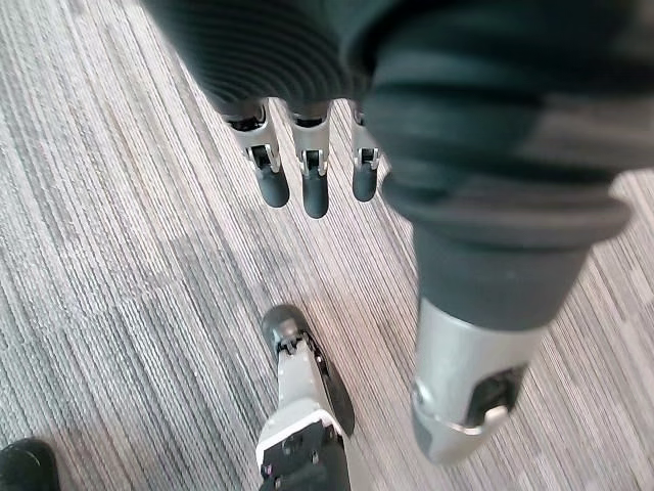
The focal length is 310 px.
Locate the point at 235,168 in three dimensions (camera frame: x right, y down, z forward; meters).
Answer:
(-0.135, -0.117, 0.421)

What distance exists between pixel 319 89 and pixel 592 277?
60.3cm

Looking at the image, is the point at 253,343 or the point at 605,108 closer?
the point at 605,108

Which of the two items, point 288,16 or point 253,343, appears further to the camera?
point 253,343

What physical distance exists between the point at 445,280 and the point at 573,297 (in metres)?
0.561

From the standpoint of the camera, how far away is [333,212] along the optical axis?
1.442 feet

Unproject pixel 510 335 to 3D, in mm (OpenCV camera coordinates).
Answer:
(33, 15, 59)

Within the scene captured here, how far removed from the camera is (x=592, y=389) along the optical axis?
47.6cm

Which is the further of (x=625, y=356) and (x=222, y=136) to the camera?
(x=625, y=356)

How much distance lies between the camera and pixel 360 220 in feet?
1.462

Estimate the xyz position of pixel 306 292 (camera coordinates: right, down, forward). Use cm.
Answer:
(-3.9, 5.1, 41.6)

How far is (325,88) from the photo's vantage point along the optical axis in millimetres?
78

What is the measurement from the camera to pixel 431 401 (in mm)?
68

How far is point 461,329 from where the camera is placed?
0.060 m

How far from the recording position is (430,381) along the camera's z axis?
2.64 inches

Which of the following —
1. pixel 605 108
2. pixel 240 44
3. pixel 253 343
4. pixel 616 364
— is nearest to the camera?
pixel 605 108

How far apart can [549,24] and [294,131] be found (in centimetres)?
10.2

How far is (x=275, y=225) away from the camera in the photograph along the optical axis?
421mm

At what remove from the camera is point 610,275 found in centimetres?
51.3

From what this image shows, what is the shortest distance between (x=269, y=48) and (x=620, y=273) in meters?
0.674

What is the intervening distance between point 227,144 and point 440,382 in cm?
43.3

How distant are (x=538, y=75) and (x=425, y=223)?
2.7 centimetres

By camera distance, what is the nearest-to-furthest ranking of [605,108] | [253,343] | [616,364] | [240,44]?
[605,108] < [240,44] < [253,343] < [616,364]
